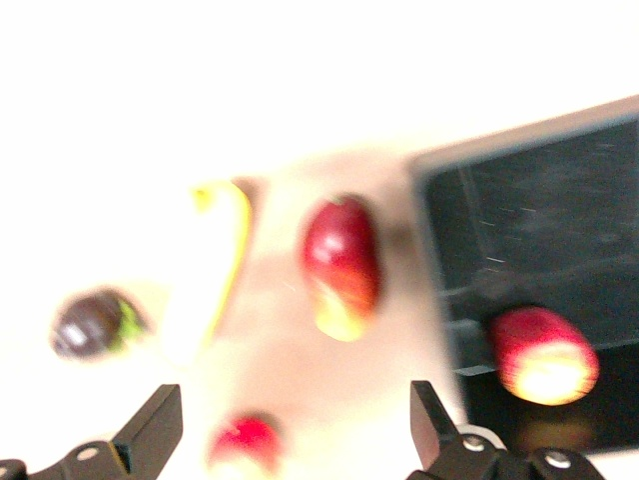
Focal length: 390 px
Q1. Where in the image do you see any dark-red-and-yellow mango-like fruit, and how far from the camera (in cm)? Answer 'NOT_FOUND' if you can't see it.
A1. (341, 264), 28.4 cm

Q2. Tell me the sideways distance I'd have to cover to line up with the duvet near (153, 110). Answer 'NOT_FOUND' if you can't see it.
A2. NOT_FOUND

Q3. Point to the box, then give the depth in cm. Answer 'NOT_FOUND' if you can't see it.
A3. (539, 210), 31.5 cm

